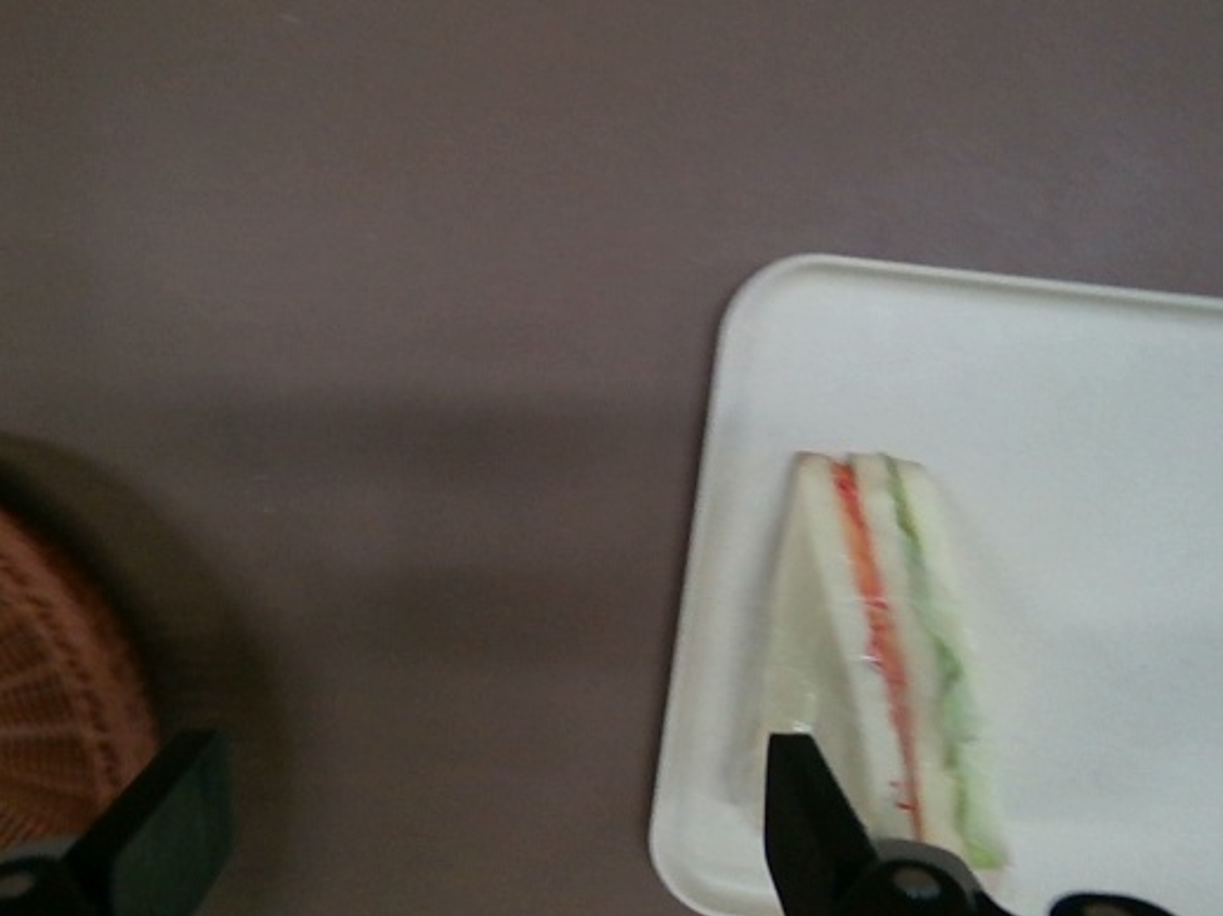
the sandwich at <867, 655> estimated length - 0.135 m
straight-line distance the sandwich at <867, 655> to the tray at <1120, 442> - 0.131 m
